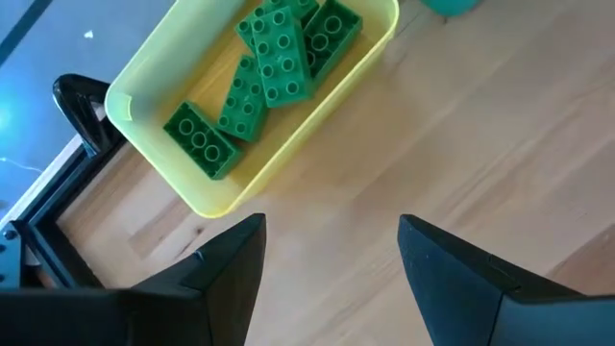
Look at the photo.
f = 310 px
<question>How far are the gripper fingertips from the green block at pixel (204,143)? No need to be exact.</question>
<answer>18cm</answer>
<question>Where does the green brick at pixel (244,111) sit laterally compared with the fingertips? No need to be exact.</question>
<answer>6cm to the left</answer>
<question>The gripper should point straight at the yellow bin at pixel (180,68). How far must it move in each in-plane direction? No need to be exact.</question>
<answer>12cm to the left and 5cm up</answer>
<question>Which way in the onboard image, up or down, gets the tool pointing at the green brick at pixel (244,111)?</question>
<answer>up</answer>
<question>How much more forward travel do the fingers need to be level with the green brick at pixel (244,111)? No need to be exact.</question>
<answer>15cm</answer>
